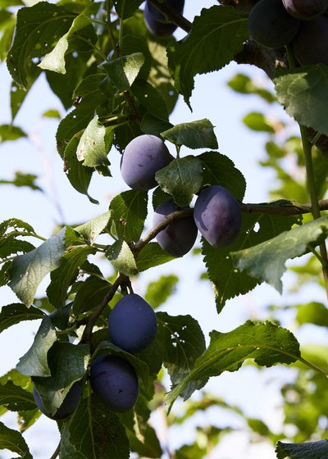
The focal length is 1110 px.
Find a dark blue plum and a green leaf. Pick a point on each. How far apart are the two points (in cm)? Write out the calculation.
Dark blue plum: pixel (217, 215), depth ≈ 75.7 cm
Green leaf: pixel (238, 352), depth ≈ 80.6 cm
Difference across the image ≈ 9.9 cm
Depth difference = 80.6 − 75.7 = 4.9 cm
Distance = √(difference across the image² + depth difference²) = √(9.9² + 4.9²) = 11.0 cm
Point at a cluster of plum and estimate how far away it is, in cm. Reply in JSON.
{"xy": [111, 365], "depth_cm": 77.7}
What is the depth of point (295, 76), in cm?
75.9
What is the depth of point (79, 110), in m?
0.90
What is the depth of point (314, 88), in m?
0.74
